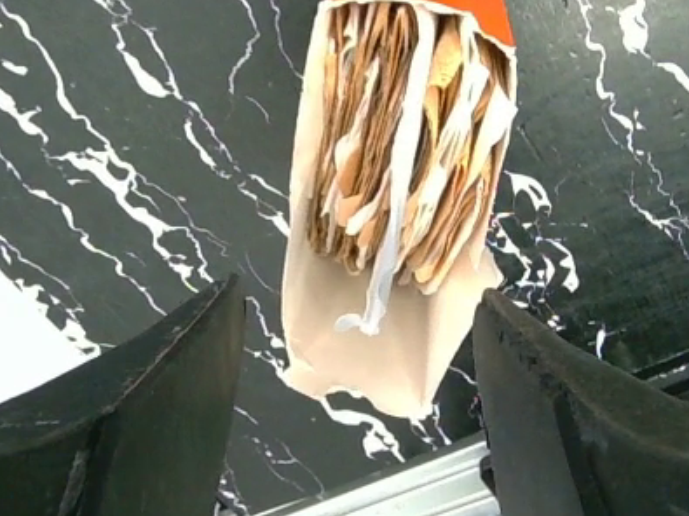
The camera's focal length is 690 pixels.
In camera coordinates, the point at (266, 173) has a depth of 34.6 centimetres.
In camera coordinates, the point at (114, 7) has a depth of 30.8 centimetres.
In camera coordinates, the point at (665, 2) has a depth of 28.3 centimetres.
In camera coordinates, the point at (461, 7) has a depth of 18.1 centimetres.
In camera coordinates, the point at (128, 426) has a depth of 8.2 centimetres.
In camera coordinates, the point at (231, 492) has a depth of 48.2 centimetres.
